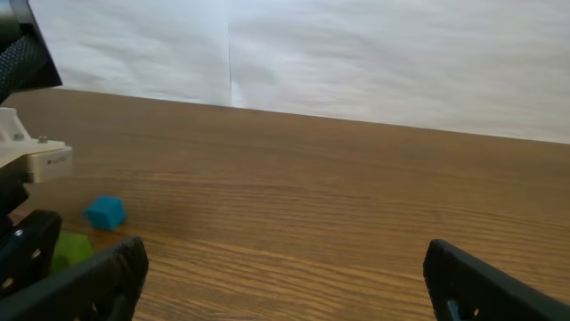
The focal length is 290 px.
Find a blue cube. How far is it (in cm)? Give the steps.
Position in the image: (103, 213)
Edges: (96, 199), (116, 225)
Size in the image = √((116 - 96)² + (225 - 199)²) = 33 px
Actual size ≈ 3.7 cm
Distance = focal length × actual size / size in the image = 290 × 3.7 / 33 = 32.5 cm
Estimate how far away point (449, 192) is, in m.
0.43
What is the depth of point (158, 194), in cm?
39.1
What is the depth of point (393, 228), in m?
0.36
